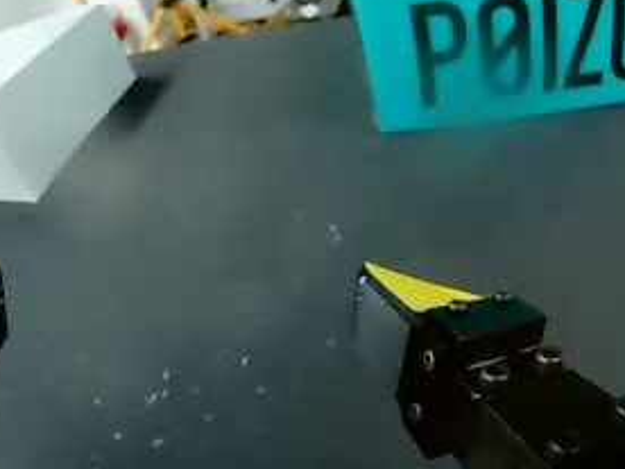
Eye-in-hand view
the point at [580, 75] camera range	382 mm
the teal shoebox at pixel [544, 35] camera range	359 mm
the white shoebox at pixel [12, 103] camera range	463 mm
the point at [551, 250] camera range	330 mm
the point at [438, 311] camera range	91 mm
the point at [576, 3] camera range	332 mm
